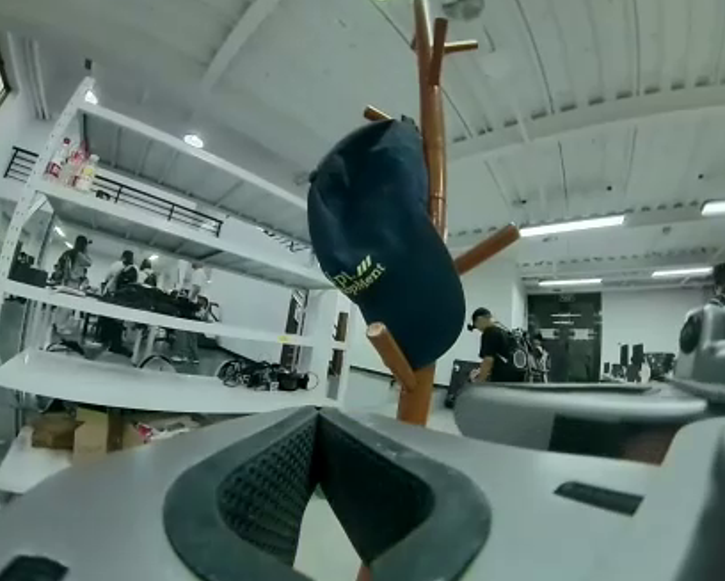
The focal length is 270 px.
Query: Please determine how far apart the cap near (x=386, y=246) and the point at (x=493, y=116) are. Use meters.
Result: 2.31 m.
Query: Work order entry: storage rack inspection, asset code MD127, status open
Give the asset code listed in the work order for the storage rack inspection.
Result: MD127
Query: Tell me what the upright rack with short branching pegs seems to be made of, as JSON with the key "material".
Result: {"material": "wood"}
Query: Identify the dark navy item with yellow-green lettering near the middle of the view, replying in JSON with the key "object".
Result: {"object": "baseball cap"}
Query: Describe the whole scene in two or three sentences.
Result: A dark baseball cap hangs on a brown branching stand in a bright indoor workspace, seen past the grey and black parts of a gripper. White metal shelves on the left hold bottles and dark equipment, with cardboard boxes lower down. Several people are in the background under a white ceiling with strip lights.
